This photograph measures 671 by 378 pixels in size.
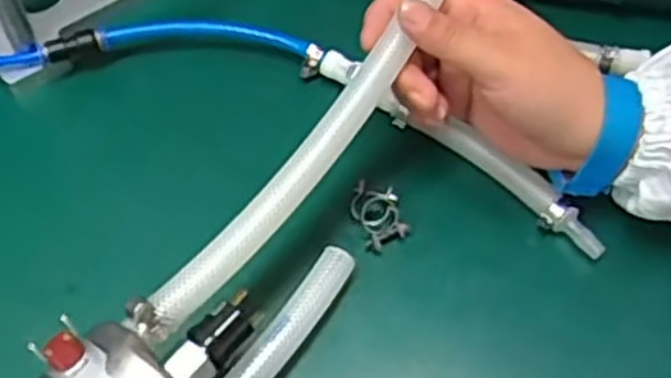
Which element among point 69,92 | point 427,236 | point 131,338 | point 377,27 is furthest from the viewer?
point 69,92

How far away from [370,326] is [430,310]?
0.03m

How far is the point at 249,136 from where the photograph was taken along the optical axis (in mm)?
501

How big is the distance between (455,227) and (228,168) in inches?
5.24

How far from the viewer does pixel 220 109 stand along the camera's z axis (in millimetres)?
508

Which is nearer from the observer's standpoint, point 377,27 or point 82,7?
point 377,27

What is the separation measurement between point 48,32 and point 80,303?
17.7cm

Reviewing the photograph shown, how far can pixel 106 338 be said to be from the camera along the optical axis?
14.00 inches

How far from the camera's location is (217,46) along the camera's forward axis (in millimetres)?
513

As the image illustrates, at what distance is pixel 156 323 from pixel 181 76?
7.67 inches

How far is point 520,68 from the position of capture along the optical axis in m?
0.39

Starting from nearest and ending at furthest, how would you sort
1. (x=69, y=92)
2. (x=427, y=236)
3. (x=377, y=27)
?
(x=377, y=27) → (x=427, y=236) → (x=69, y=92)

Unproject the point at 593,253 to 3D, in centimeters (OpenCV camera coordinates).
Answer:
(13.5, 3.3, 44.7)

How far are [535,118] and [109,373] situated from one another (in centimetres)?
21.8

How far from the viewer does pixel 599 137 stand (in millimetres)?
406

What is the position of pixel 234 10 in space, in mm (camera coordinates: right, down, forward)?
(-64, -113, 544)

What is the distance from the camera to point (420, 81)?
408 mm

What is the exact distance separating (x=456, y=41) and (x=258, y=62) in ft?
0.52

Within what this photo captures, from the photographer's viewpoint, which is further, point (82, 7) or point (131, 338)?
point (82, 7)

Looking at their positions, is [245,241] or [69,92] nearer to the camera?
[245,241]

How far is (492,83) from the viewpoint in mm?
392

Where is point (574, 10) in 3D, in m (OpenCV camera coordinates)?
(0.150, -0.112, 0.530)

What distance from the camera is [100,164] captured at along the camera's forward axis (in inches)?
19.30
